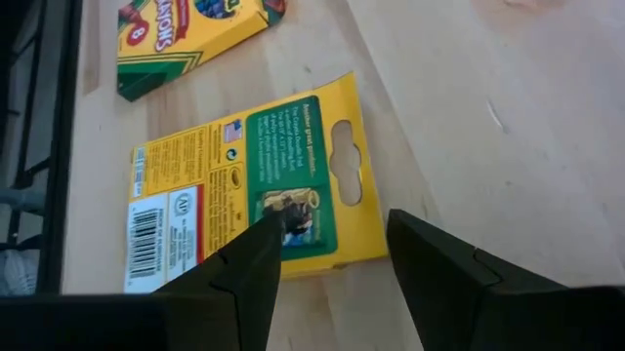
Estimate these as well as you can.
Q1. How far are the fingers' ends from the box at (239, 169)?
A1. ~1.9in.

